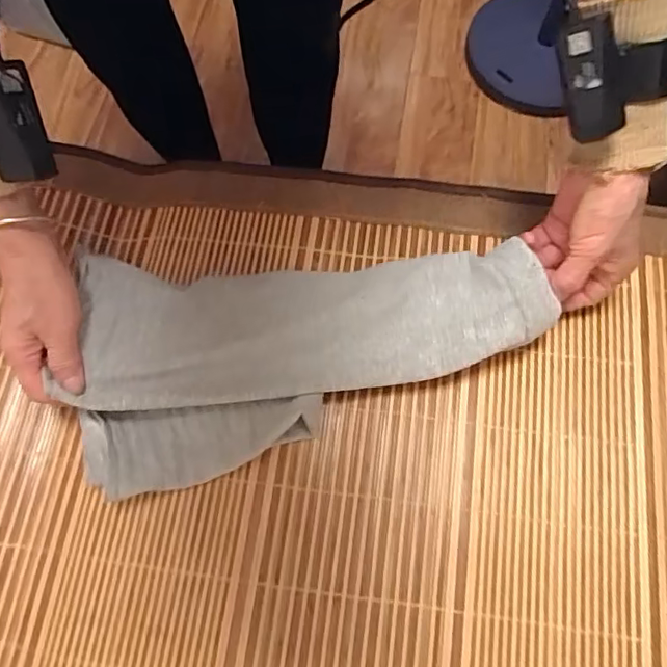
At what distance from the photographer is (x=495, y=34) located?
3.707 ft

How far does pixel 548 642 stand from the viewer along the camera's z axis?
42.8cm

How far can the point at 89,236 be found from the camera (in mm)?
556

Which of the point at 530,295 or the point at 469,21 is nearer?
the point at 530,295

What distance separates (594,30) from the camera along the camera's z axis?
34.4 cm

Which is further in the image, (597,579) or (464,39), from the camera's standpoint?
(464,39)

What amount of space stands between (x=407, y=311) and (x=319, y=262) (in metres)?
0.098

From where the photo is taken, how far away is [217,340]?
1.578 ft

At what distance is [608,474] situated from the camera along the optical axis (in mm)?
465

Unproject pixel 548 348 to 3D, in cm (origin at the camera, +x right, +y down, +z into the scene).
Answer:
(18.5, 1.3, 49.9)

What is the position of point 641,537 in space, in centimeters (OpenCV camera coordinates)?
(23.8, 15.8, 44.8)

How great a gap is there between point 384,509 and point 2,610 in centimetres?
31.0

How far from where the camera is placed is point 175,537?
458mm

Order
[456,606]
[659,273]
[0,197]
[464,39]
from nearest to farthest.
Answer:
1. [0,197]
2. [456,606]
3. [659,273]
4. [464,39]

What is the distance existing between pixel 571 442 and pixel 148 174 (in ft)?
1.515

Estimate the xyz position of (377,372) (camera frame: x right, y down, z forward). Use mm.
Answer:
(35, 31, 464)

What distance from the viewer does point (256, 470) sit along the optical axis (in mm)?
470

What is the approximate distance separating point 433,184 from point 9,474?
0.458 m

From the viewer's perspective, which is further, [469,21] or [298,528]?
[469,21]

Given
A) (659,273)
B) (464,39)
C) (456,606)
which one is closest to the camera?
(456,606)

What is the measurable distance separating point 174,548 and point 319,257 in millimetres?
275

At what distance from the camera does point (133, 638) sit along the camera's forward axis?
437 millimetres

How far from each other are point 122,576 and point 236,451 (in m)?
0.129
